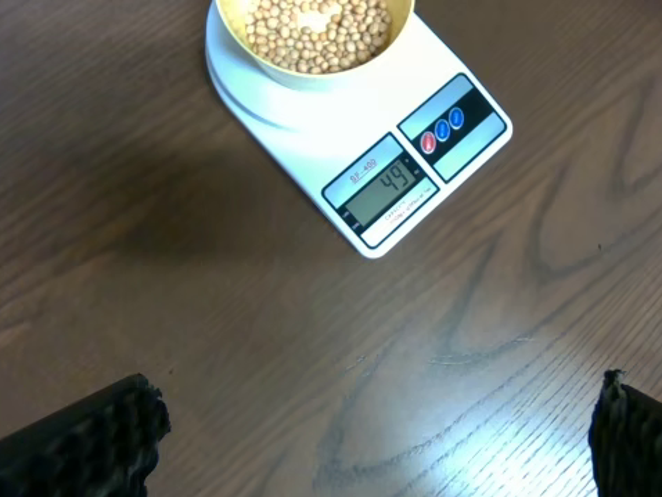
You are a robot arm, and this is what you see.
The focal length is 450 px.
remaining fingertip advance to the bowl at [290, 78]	0.22 m
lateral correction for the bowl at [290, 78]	left
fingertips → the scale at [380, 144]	0.25 m
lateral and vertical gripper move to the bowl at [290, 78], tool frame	left: 0.05 m; up: 0.05 m
